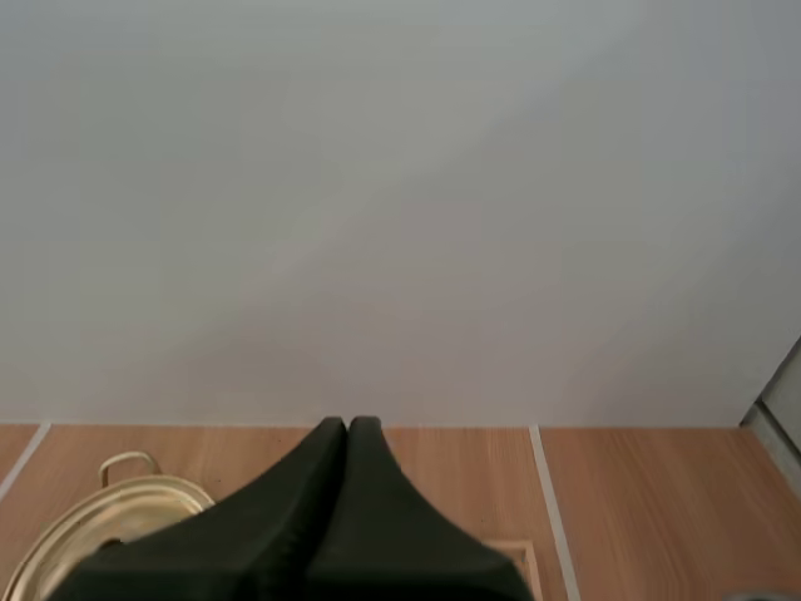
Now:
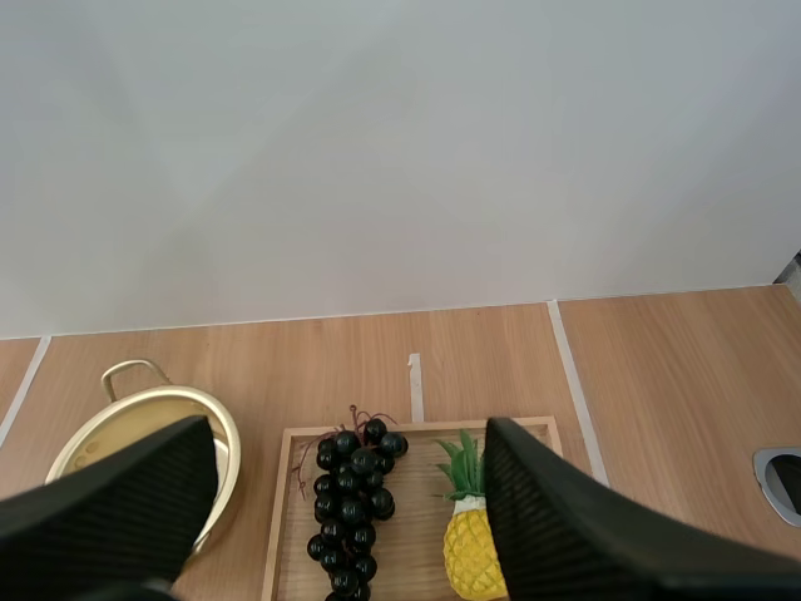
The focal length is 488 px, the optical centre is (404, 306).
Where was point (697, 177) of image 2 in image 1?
[660, 325]
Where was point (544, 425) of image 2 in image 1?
[522, 550]
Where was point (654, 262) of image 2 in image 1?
[628, 398]
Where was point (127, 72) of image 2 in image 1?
[185, 204]
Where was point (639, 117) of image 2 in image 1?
[608, 273]
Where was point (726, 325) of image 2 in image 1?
[697, 463]
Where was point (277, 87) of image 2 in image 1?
[306, 225]
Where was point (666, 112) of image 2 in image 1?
[629, 270]
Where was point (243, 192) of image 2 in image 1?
[263, 306]
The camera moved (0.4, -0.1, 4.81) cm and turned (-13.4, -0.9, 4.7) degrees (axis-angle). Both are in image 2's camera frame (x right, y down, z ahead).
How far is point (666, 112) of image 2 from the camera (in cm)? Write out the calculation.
In image 1: (629, 270)
Lens distortion: small
With the camera's turn undone = (629, 270) rotated by (13.4, 0.9, -4.7) degrees = (641, 130)
Parallax in x = 641 - 666 = -25 px
Pixels from centre = 641 - 404 = 237 px
Depth = (focal length × move right - pixels from centre × move ahead) / parallax = (488 × 0.4 - 237 × 4.81) / (-25) = (195.2 - 1139.97) / (-25) = -944.77 / (-25) = 37.8 cm
